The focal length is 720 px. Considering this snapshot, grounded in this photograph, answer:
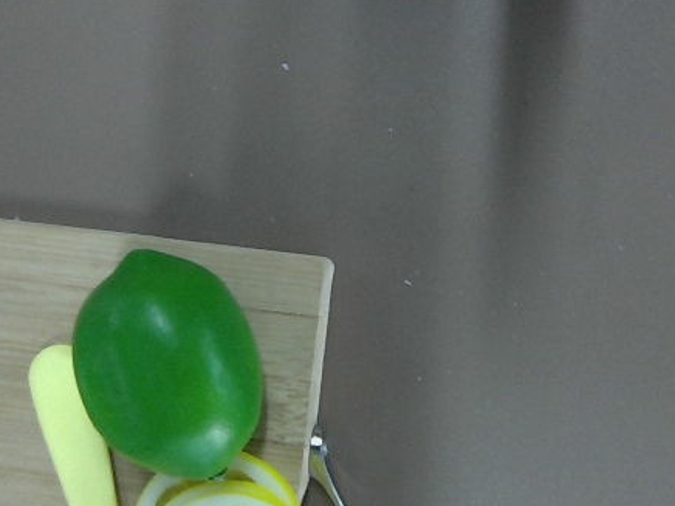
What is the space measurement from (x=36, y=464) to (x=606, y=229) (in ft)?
0.718

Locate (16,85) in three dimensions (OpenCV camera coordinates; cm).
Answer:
(-12.2, -6.4, 28.1)

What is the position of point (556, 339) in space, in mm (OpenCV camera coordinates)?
(79, 32, 256)

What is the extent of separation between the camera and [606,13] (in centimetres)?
25.1

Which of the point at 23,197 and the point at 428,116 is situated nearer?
the point at 428,116

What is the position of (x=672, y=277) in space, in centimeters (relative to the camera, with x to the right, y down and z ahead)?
(12.1, 0.9, 25.0)

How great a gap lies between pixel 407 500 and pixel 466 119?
141 mm

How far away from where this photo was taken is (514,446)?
259mm

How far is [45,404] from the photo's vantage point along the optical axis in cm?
25.3

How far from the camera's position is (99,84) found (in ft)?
0.907

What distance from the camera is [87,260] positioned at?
26.0cm

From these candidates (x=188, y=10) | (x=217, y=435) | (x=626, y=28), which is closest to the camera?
(x=217, y=435)

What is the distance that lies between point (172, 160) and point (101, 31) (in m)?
0.056

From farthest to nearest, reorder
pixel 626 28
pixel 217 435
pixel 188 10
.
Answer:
1. pixel 188 10
2. pixel 626 28
3. pixel 217 435

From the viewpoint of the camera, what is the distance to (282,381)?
0.825 ft

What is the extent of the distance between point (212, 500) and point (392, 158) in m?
0.132

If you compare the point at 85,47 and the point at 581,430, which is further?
the point at 85,47

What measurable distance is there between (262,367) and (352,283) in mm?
44

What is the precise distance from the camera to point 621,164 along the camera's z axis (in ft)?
0.825

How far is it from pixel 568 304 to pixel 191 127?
154 mm

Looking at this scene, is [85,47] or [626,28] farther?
[85,47]

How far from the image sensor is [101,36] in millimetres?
276

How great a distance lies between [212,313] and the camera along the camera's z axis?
22.0cm
